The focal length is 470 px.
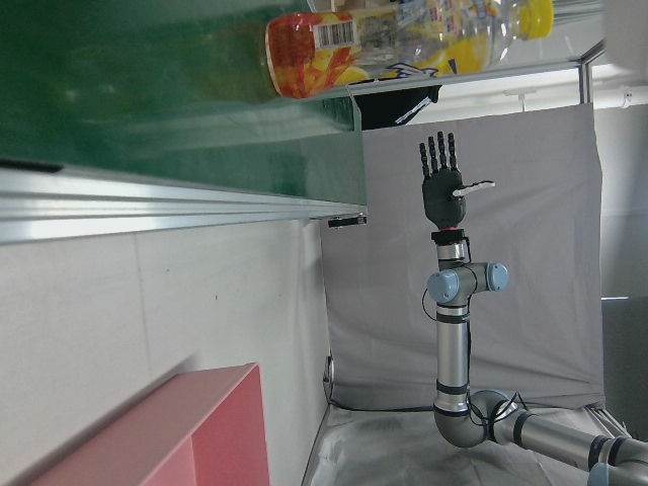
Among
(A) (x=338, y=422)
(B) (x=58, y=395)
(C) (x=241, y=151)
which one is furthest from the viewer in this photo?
(A) (x=338, y=422)

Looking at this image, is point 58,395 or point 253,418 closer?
point 58,395

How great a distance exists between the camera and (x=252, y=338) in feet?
2.922

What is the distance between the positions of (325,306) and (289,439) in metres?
0.651

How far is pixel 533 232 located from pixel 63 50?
5.315ft

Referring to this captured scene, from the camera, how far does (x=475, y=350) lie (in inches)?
63.59

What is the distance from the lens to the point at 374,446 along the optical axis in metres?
1.388

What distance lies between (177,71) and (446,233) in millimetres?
1092

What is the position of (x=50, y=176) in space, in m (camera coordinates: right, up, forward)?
(-0.076, 0.018, 0.129)

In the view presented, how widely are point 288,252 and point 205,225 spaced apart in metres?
0.977

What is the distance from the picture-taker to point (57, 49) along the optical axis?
13.3 centimetres

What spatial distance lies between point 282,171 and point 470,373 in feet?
4.720

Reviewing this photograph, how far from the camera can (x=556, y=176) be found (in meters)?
1.531

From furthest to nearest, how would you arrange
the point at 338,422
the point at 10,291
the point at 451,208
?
the point at 338,422
the point at 451,208
the point at 10,291

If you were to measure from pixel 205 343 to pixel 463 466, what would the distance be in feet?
3.051

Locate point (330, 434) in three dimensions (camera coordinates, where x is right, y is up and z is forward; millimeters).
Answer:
(15, -577, 1400)

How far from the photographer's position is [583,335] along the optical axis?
1564 mm

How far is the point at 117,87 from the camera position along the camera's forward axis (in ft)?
0.527

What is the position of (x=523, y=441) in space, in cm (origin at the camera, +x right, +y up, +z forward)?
(49.2, -49.5, 115.7)

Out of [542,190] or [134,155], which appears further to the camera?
[542,190]

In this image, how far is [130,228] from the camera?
0.165 metres

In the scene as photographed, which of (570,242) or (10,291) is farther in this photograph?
(570,242)

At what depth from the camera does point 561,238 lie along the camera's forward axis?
1.549m
